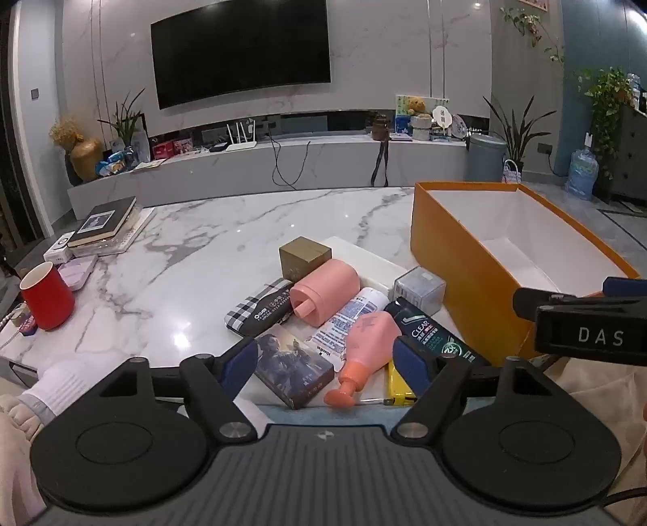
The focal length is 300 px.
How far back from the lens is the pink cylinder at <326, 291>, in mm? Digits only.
340
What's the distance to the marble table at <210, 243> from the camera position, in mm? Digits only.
549
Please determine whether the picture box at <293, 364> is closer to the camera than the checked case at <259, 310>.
yes
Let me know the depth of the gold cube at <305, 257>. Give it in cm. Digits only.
38.0
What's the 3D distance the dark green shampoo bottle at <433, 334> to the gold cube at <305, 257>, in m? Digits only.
0.180
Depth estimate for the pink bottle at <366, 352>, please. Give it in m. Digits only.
0.274
